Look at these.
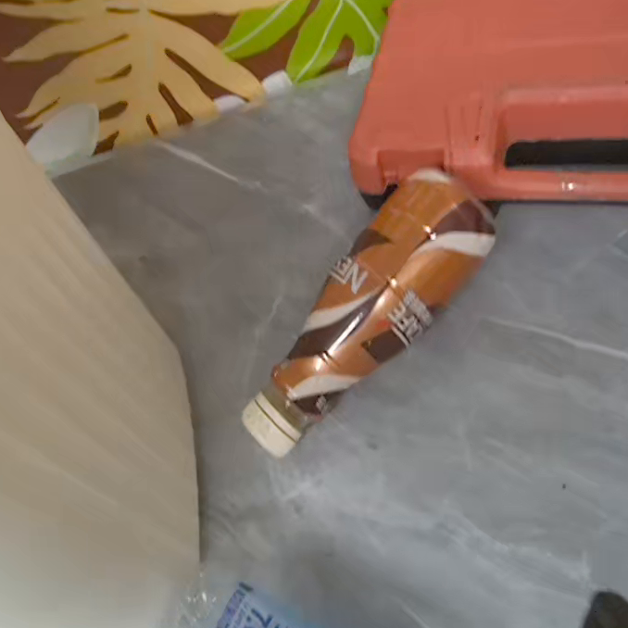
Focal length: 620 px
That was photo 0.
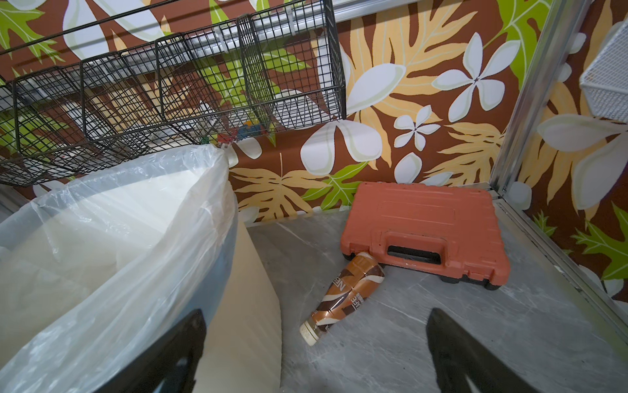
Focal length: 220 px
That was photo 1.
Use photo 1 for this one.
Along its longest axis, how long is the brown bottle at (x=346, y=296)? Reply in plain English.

Somewhere around 0.165 m.

